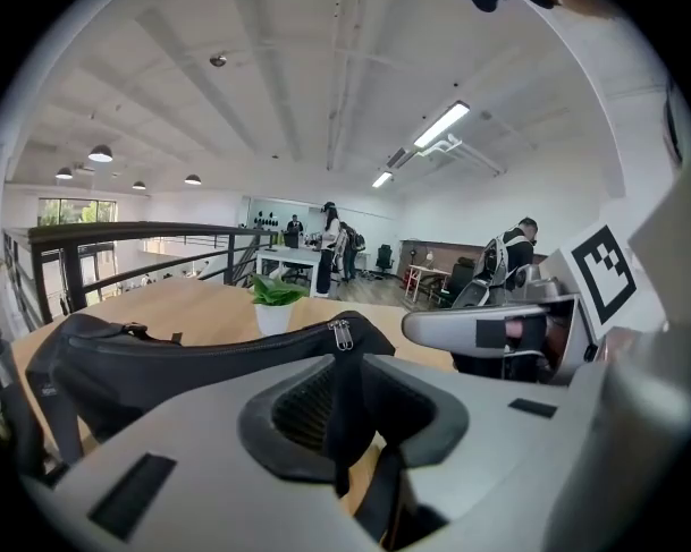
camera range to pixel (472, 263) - 9.0 feet
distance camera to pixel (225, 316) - 1.5 feet
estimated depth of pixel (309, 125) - 10.3 feet
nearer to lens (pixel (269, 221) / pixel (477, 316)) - pixel (477, 316)
